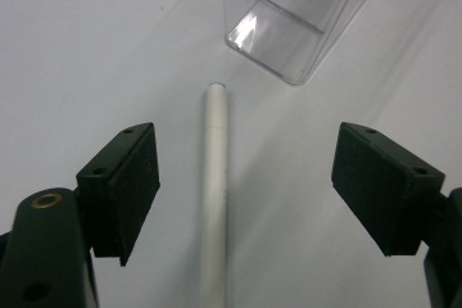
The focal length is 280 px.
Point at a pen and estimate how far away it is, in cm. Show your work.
Pixel: (215, 193)
Edge pixels: (202, 195), (226, 195)
Size in pixels = 226 − 202 = 24 px
Actual size ≈ 1.3 cm
Depth = focal length × actual size / size in pixels = 280 × 1.3 / 24 = 15.2 cm
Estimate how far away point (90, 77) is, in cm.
18.5
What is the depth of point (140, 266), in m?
0.155
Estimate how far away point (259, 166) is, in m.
0.167
